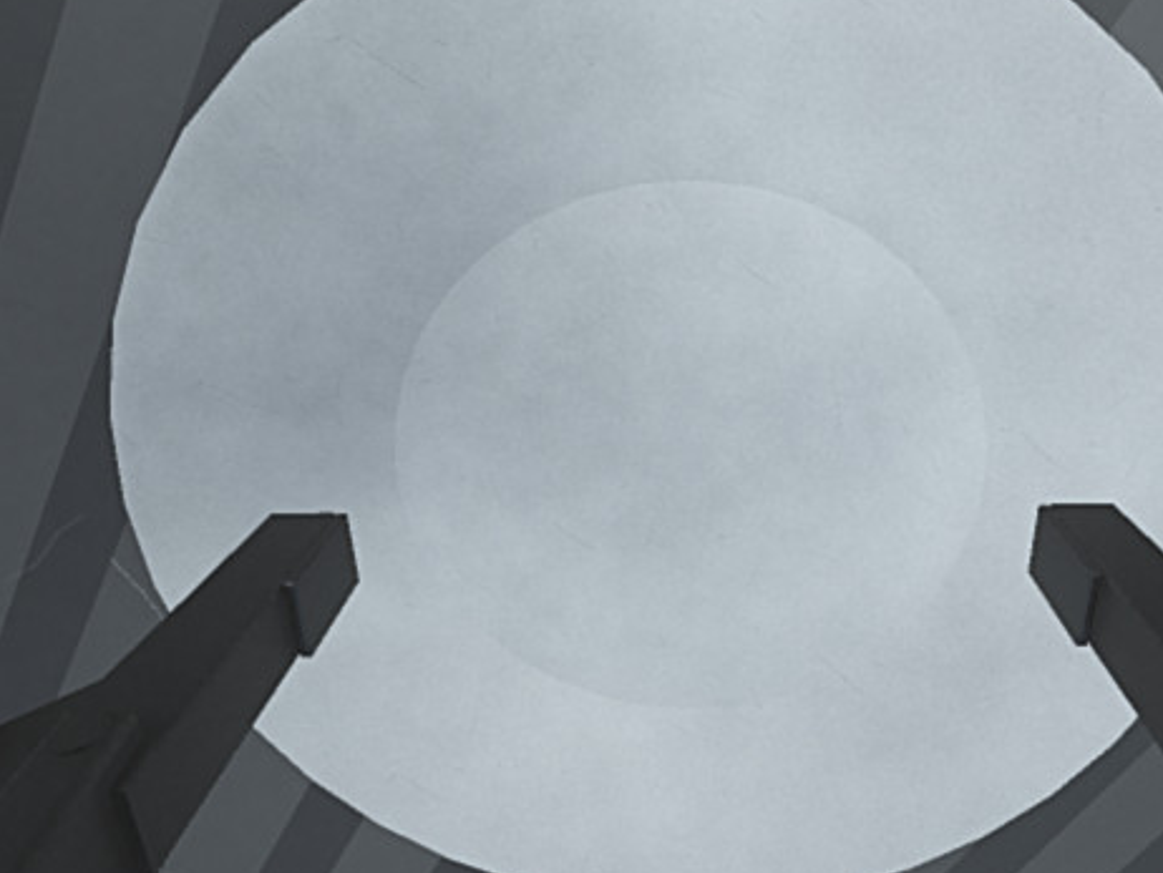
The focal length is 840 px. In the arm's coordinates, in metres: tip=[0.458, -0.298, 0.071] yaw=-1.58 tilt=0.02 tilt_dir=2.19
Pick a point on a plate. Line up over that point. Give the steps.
Plate: at (688, 376)
Where the gripper would land: (697, 416)
Error right in the picture ≈ -0.002 m
Error up in the picture ≈ 0.008 m
Picture right, in the arm's axes = (cos(yaw), sin(yaw)) = (cos(-1.58), sin(-1.58)) = (-0.009, -1.000)
Picture up, in the arm's axes = (-sin(yaw), cos(yaw)) = (1.000, -0.009)
Move = error right × picture right + error up × picture up = -0.002 × (-0.009, -1.000) + 0.008 × (1.000, -0.009) = (0.008, 0.002) m
Target = tip + move = (0.458, -0.298) + (0.008, 0.002) = (0.466, -0.296) m
Length of the move = √(0.008² + 0.002²) = 0.008 m
Lined up before the move (within 0.02 m)? 0.008 < 0.02, so yes
